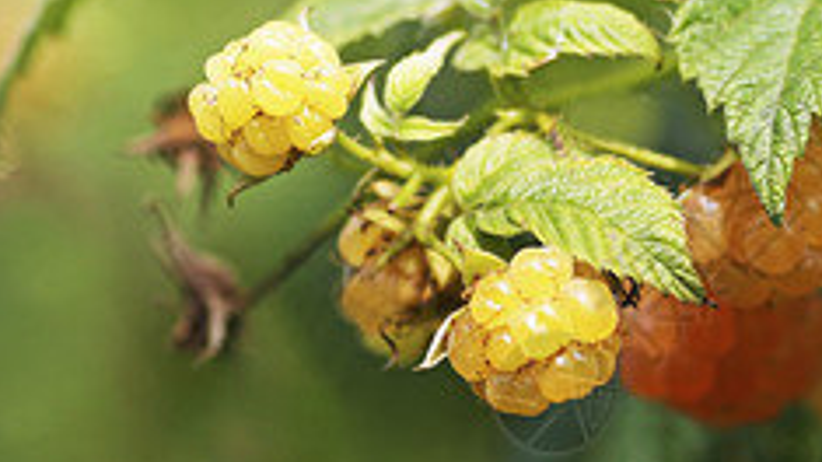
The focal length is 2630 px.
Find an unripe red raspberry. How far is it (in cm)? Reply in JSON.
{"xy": [725, 355], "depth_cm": 24.3}
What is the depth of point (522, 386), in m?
0.212
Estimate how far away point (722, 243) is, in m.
0.227
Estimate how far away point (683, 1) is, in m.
0.226
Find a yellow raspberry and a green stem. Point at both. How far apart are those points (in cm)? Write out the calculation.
Yellow raspberry: pixel (274, 96), depth: about 21.2 cm
Green stem: pixel (634, 152), depth: about 22.7 cm
Offset in the image plane: about 2.9 cm
Depth offset = 22.7 - 21.2 = 1.5 cm
Total distance = sqrt(offset in the image plane^2 + depth offset^2) = sqrt(2.9^2 + 1.5^2) = 3.3 cm
